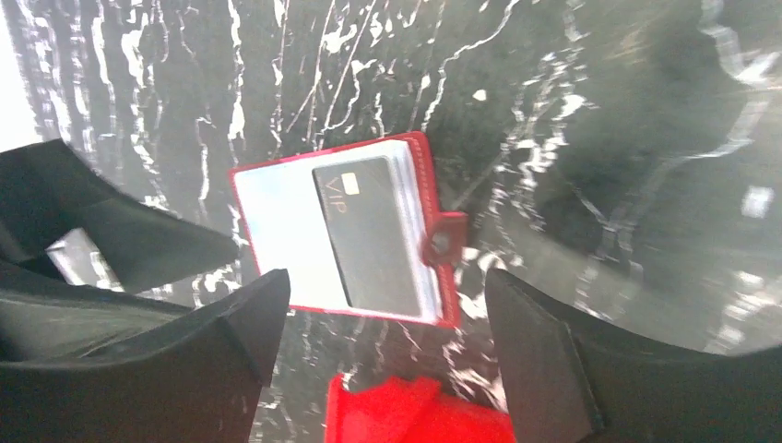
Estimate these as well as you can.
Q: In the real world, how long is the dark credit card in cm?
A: 8.4
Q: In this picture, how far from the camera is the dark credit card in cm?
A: 20.7
